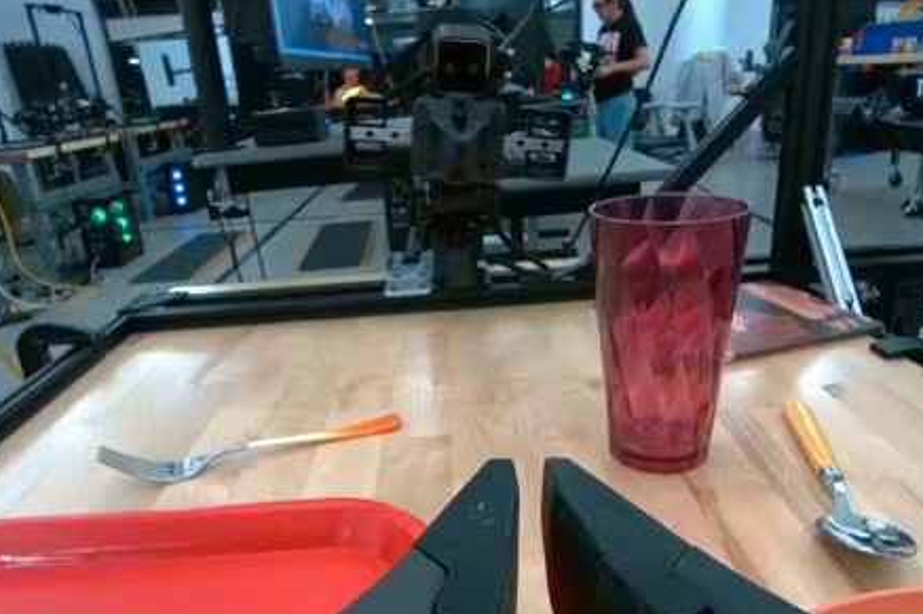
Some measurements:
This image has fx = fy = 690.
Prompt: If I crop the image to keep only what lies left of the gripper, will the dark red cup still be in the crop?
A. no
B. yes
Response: A. no

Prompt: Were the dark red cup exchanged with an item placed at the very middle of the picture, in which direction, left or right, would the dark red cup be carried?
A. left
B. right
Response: A. left

